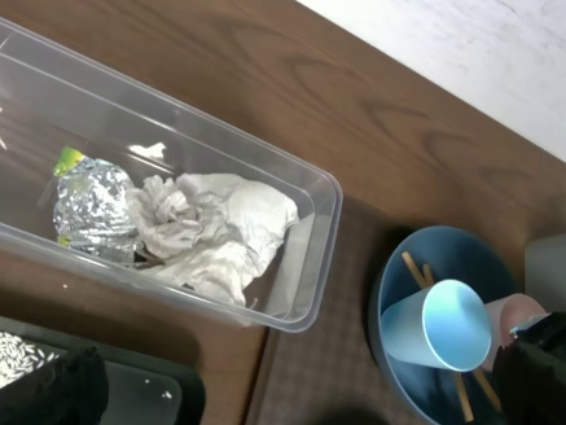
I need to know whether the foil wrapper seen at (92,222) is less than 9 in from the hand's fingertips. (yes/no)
no
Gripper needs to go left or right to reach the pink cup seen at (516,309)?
right
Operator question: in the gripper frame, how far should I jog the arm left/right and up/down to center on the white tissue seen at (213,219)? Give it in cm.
left by 7.2 cm, down by 8.6 cm
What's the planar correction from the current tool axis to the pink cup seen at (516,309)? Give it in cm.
right by 20.5 cm, down by 17.8 cm
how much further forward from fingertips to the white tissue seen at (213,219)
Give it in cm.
24.9 cm
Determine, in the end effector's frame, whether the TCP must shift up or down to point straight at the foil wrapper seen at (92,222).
down
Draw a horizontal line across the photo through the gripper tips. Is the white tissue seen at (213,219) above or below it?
above
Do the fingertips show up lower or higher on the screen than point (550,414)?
higher
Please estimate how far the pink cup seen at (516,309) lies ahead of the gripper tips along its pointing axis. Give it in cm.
24.6 cm
